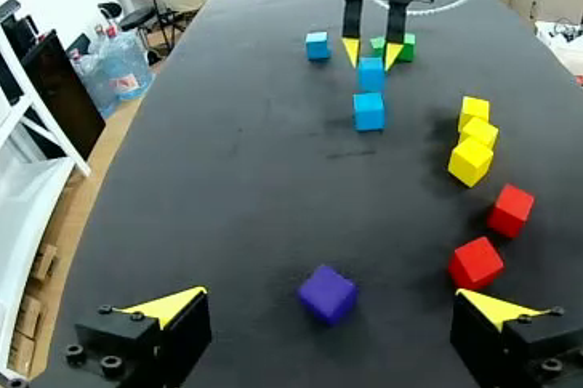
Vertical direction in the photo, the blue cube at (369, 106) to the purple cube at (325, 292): down.
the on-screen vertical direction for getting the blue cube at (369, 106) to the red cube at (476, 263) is down
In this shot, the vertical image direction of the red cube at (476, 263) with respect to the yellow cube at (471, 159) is down.
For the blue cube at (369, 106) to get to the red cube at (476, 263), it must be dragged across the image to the right.
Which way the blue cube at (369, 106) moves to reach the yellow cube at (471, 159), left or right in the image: right.
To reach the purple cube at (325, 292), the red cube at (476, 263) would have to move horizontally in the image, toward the left.
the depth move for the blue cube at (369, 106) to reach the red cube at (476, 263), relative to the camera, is closer
